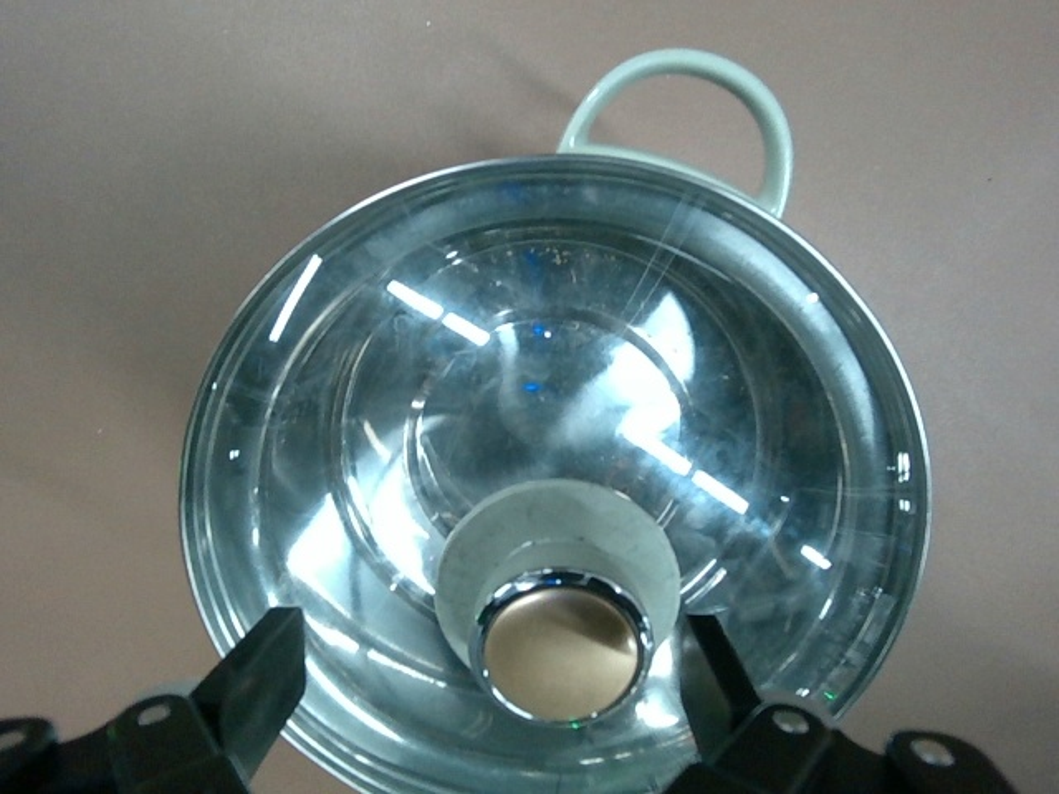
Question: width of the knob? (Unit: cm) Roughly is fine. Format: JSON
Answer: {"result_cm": 6}

